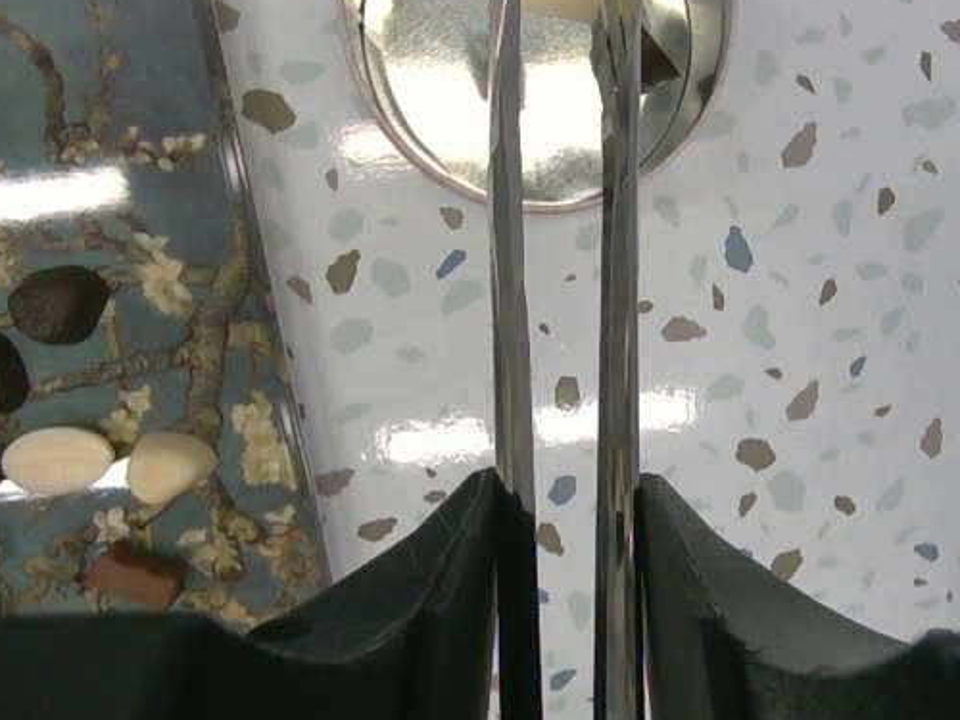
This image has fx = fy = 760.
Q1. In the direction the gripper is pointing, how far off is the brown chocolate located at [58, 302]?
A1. Approx. 13.3 cm.

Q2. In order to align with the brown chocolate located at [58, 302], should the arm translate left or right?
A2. Left, judging by the image.

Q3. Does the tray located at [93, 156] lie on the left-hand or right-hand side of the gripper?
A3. Left.

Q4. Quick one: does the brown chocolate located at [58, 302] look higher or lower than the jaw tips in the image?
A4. The brown chocolate located at [58, 302] is higher in the image.

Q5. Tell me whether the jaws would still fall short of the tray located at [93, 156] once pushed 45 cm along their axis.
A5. Nope

